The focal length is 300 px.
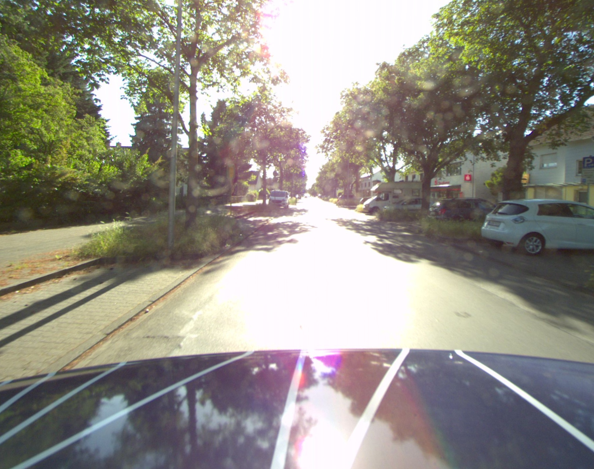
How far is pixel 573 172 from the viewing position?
23095 mm

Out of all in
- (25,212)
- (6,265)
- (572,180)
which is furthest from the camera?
(572,180)

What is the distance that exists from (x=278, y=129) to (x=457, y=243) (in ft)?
68.0

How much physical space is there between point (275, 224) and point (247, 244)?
20.5ft

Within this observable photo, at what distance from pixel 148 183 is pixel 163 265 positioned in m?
11.2

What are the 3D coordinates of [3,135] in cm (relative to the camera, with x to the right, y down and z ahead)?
(-1017, -345, 1036)

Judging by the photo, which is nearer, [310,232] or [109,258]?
[109,258]

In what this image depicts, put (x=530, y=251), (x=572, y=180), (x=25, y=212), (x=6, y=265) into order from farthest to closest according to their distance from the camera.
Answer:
(x=572, y=180) > (x=25, y=212) > (x=530, y=251) > (x=6, y=265)

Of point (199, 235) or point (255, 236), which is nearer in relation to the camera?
point (199, 235)

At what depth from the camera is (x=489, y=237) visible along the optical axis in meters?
8.97

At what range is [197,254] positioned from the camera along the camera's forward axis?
7.65 metres

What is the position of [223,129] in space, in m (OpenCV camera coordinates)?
(-6.21, -8.94, 24.85)

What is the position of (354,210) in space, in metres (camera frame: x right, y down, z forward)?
(6.05, -2.59, 31.08)

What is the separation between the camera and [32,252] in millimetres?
7433

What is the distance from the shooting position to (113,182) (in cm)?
1381

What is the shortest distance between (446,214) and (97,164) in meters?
18.1

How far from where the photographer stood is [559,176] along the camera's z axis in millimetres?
24940

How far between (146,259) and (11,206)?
20.2ft

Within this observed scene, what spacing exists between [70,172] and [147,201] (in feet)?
19.9

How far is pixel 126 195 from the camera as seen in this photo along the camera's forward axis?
1411cm

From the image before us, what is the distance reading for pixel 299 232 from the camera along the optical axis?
1329 cm

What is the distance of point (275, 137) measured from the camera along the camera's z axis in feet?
86.8

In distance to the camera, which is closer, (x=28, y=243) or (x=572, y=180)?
(x=28, y=243)
